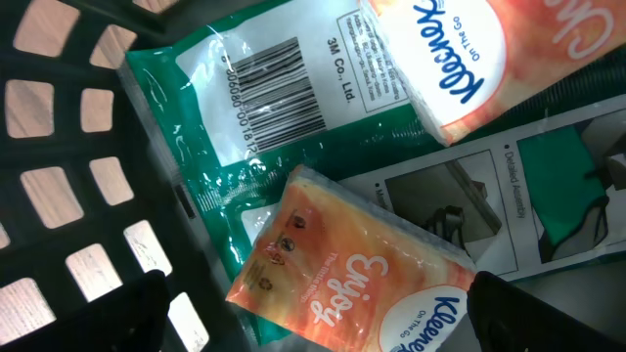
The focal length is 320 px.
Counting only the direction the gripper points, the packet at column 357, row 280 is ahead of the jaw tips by 0.7 centimetres.
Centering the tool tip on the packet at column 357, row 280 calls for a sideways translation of 1.5 centimetres right.
